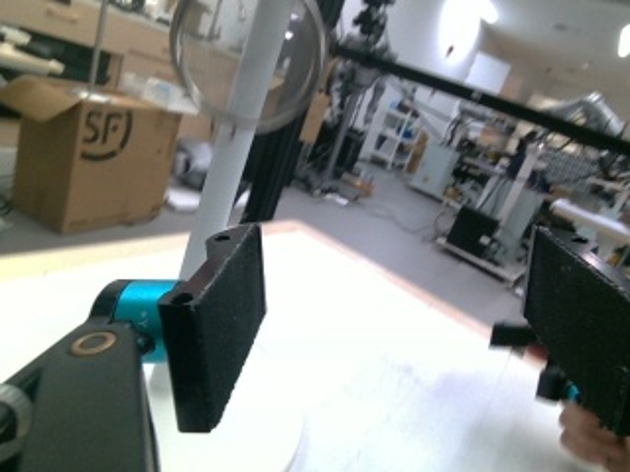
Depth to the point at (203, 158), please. roughly 257.6 cm
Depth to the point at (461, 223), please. roughly 308.2 cm
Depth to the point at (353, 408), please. roughly 36.8 cm
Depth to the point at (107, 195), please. roughly 185.9 cm
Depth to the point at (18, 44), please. roughly 140.6 cm
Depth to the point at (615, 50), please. roughly 433.0 cm
